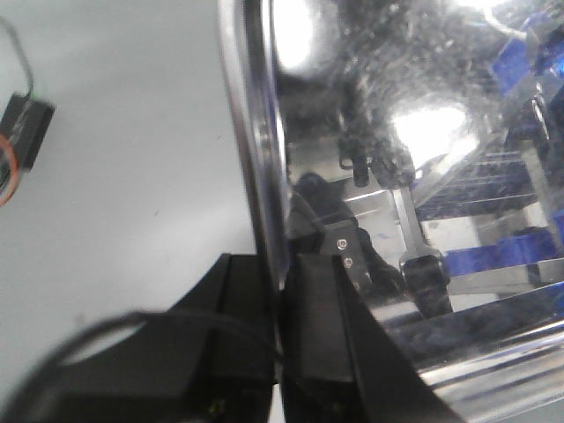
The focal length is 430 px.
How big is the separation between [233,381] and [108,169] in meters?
1.032

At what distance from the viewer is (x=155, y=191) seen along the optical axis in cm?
102.6

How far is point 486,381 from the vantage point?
0.198 m

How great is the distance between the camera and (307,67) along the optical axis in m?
0.159

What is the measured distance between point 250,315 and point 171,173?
38.07 inches

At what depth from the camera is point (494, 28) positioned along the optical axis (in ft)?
0.571

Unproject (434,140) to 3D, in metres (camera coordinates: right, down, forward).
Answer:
(0.067, -0.021, 0.178)

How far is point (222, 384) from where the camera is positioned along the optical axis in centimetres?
7.1

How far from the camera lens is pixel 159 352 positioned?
0.066 metres

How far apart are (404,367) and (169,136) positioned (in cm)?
100.6

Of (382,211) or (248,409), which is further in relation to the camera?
(382,211)

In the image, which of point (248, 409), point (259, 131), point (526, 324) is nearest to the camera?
point (248, 409)

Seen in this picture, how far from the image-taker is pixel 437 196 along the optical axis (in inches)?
7.48

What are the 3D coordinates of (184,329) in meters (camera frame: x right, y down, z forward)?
(-0.014, 0.023, 0.073)

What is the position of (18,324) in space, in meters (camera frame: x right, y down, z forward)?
(-0.585, 0.308, 1.009)

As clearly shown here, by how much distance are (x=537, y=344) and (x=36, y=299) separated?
1.071 m

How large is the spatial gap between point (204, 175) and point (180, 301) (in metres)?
0.947

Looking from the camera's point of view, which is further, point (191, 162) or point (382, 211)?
point (191, 162)

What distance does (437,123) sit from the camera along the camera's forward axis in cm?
17.8

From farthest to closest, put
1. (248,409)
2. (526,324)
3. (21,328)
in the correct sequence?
1. (21,328)
2. (526,324)
3. (248,409)

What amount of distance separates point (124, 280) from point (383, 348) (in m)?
1.035

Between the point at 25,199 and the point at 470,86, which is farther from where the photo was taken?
the point at 25,199

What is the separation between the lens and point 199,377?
6.3 cm
